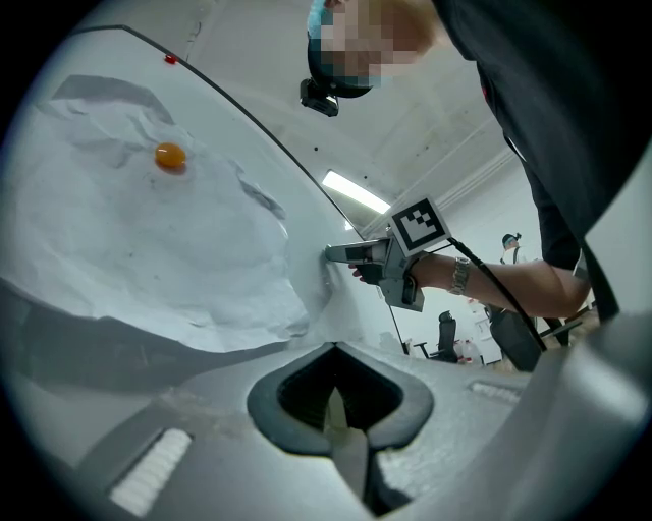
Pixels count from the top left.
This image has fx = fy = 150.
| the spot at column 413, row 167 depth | 2.59 metres |
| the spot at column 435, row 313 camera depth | 2.48 metres |
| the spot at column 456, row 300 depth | 2.22 metres |
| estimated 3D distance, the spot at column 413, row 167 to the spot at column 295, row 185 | 3.39 metres |
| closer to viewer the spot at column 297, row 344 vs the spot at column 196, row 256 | the spot at column 196, row 256 |
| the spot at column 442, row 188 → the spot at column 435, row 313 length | 2.50 metres |
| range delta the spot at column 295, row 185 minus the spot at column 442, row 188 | -2.22 metres |
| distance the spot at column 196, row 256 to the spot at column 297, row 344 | 0.11 metres |
